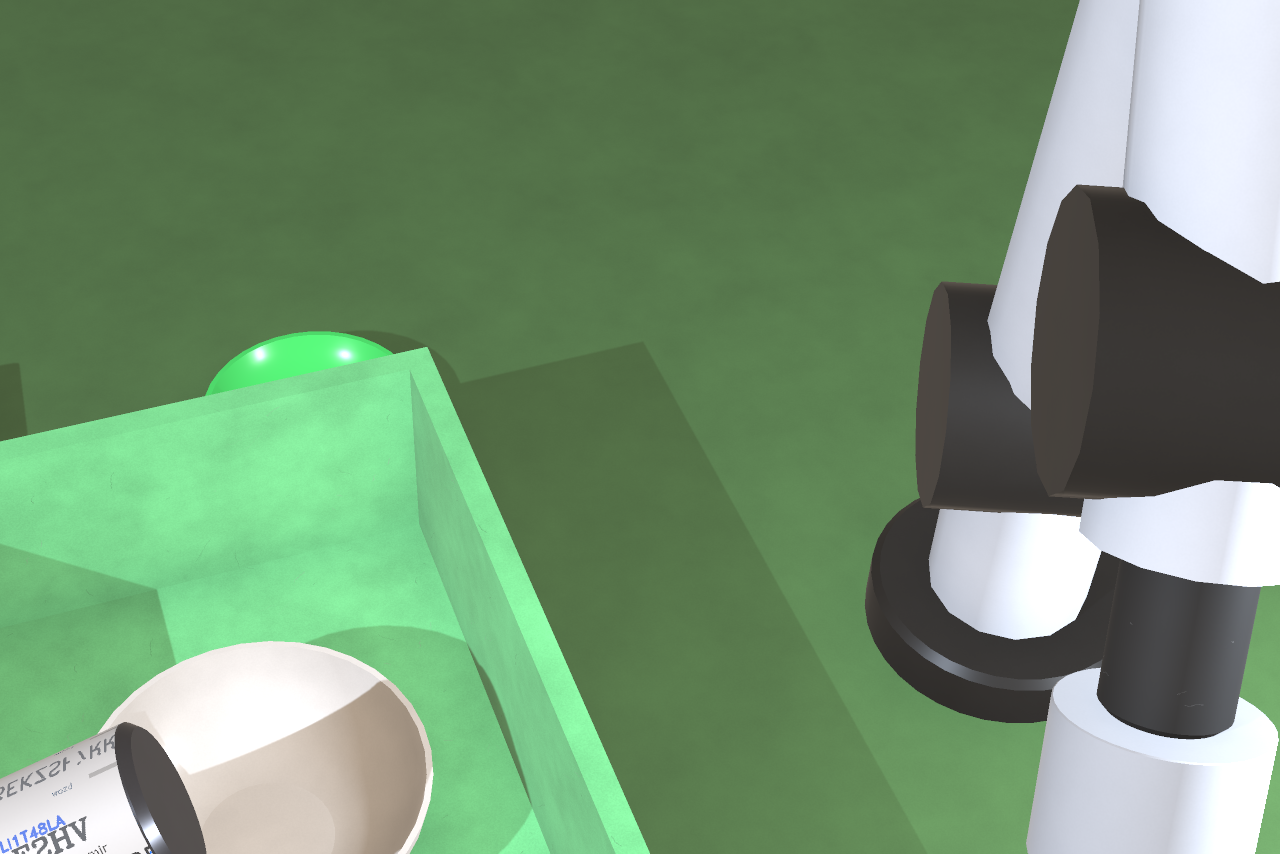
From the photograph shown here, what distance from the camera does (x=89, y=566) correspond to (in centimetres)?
97.5

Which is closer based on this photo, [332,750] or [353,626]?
[332,750]

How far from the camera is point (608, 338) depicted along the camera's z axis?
116.1cm

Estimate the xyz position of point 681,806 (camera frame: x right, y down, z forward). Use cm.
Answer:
(2.0, 18.5, 92.6)

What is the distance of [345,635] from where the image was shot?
98.8 cm

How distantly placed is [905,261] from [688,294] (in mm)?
146

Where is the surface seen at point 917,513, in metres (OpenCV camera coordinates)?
(0.149, 0.046, 1.022)

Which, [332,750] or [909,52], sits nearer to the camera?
[332,750]

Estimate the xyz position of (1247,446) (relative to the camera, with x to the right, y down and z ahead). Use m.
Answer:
(0.196, 0.006, 0.615)

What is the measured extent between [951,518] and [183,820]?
39.8cm

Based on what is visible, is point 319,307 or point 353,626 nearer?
point 353,626

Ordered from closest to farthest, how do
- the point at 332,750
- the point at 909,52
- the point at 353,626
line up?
the point at 332,750, the point at 353,626, the point at 909,52

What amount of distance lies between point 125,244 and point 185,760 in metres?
0.416

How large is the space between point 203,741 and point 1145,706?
0.463 meters

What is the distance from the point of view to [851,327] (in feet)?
3.863

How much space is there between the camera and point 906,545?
1005 millimetres

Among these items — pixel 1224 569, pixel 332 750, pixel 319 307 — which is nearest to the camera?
pixel 1224 569

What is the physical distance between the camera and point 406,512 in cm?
103.4

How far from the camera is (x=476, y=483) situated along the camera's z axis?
908 mm

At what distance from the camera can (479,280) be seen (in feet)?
3.918

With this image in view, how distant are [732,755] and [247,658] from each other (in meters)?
0.243

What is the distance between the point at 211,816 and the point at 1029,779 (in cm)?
39.9

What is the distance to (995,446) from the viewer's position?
0.855 m
